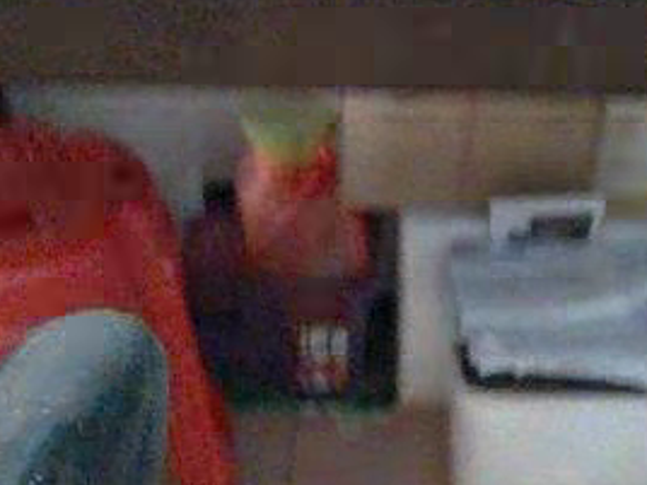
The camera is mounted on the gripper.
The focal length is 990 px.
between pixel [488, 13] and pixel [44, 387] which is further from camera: pixel [488, 13]
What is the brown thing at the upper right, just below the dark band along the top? A tan, box-like object
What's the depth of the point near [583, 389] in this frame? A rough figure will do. about 985mm
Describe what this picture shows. A blurry indoor view shows a large red object with a rounded blue-grey shape in front of it at the left, a dark container with red and yellow-green things in the middle, and a pile of grey items on a white surface at the right.
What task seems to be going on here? No clear task can be made out, as the view is blurry and nothing is plainly being handled.
